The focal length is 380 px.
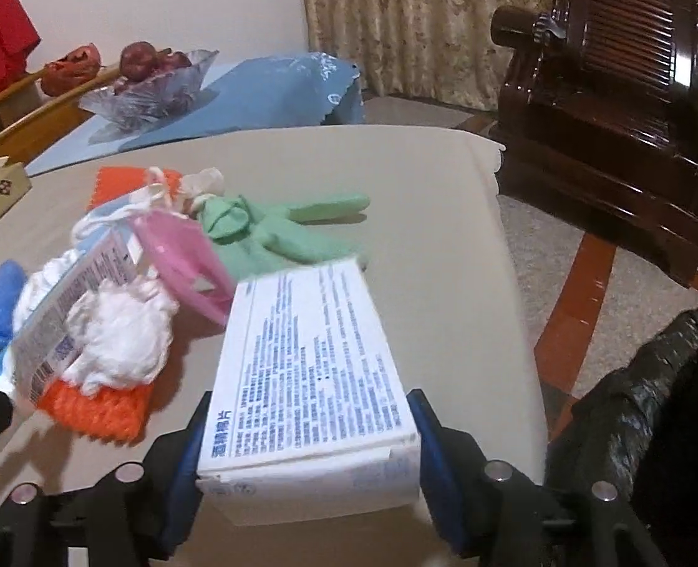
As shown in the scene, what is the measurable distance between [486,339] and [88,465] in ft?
0.735

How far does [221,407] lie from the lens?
99 millimetres

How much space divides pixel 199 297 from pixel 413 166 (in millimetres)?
233

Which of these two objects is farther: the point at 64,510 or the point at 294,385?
the point at 294,385

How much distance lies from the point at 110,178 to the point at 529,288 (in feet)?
2.972

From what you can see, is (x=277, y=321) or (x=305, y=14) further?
(x=305, y=14)

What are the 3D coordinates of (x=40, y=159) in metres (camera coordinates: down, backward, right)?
(-0.271, -0.575, -0.633)

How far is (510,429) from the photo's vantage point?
158 mm

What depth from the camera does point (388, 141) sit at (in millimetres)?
381

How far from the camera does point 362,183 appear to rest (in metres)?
0.319

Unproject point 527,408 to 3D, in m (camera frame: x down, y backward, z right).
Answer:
(0.059, -0.165, 0.088)

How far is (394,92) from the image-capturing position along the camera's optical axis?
6.835 ft

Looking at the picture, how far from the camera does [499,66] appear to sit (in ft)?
5.347

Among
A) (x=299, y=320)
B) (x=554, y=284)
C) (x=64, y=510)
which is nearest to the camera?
(x=64, y=510)

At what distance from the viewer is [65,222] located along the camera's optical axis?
0.342 m

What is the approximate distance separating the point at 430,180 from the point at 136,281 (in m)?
0.247

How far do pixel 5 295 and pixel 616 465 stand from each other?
329 mm

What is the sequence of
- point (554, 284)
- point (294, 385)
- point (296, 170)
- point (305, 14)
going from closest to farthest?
point (294, 385) → point (296, 170) → point (554, 284) → point (305, 14)

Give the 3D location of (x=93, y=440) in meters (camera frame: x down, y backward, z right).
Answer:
(0.084, -0.160, -0.136)

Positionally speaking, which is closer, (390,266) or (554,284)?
(390,266)

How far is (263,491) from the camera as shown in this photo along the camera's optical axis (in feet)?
0.275

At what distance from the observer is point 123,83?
536 mm

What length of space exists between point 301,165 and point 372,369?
286 millimetres
